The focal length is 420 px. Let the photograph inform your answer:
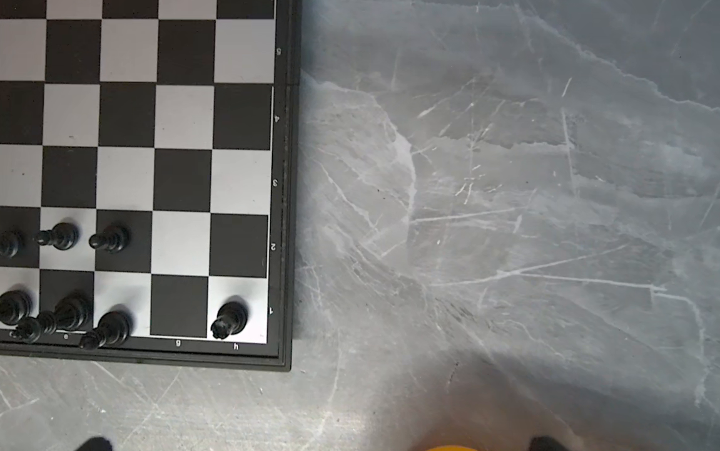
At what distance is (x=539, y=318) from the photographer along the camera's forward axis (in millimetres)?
273

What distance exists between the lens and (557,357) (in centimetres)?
27.4

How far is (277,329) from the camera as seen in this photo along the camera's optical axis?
247mm

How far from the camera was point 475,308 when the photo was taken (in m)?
0.272

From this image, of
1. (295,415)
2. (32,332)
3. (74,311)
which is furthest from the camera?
(295,415)

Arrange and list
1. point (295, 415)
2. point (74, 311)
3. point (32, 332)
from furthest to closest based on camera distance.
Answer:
point (295, 415)
point (74, 311)
point (32, 332)

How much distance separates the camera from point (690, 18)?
10.77 inches

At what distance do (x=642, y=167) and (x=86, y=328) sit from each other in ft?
1.152

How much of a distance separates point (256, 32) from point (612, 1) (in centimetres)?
21.8

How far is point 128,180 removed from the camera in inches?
9.55

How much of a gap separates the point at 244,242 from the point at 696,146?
0.910 ft

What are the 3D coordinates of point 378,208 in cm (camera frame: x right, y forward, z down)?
(1.0, 26.9, -1.0)

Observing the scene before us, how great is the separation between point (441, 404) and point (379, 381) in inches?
1.61

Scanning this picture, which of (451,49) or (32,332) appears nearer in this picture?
(32,332)

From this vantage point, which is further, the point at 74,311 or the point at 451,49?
the point at 451,49

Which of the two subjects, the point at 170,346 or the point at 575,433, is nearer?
the point at 170,346

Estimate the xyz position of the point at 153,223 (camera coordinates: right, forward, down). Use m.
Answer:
(-0.126, 0.244, -0.001)

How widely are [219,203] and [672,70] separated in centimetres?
28.4

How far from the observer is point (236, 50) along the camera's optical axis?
24.4 cm

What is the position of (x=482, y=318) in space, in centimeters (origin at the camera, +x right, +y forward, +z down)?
(7.4, 27.2, 5.4)

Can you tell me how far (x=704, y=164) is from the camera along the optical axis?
0.275m

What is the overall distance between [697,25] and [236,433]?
1.214 ft

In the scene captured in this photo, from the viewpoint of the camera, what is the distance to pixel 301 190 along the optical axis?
0.876 feet
